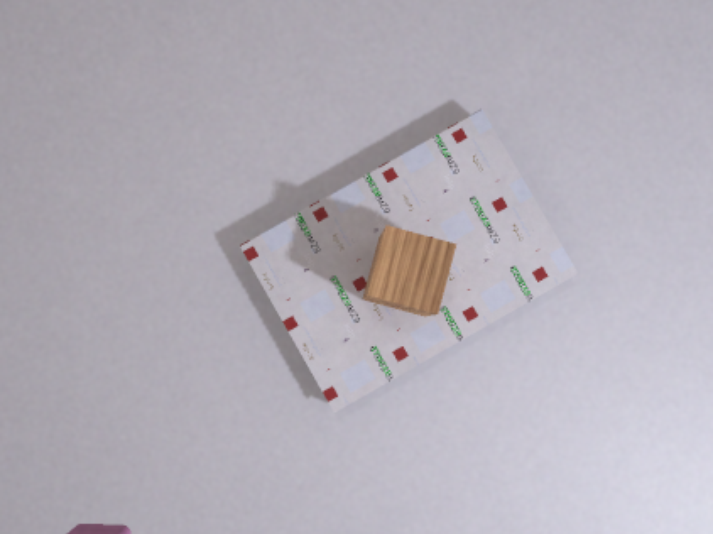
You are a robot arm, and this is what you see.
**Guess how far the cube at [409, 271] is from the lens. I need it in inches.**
13.1 inches

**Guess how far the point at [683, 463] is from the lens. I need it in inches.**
15.3 inches

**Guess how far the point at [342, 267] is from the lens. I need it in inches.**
14.7 inches

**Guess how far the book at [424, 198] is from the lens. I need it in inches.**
15.0 inches

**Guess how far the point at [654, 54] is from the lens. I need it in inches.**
16.6 inches

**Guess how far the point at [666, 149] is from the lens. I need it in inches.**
16.3 inches

